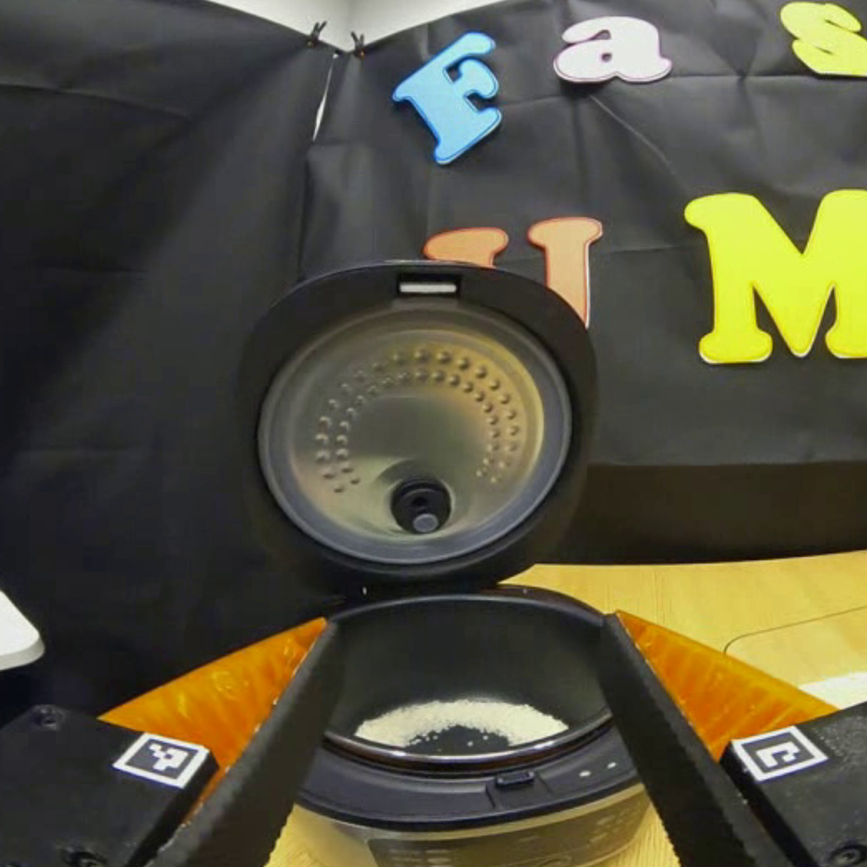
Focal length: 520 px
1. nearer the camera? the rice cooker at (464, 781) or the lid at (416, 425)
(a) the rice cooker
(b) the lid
(a)
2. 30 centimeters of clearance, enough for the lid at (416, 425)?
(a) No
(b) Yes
(b)
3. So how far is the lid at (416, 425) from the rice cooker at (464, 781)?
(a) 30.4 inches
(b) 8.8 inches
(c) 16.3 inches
(b)
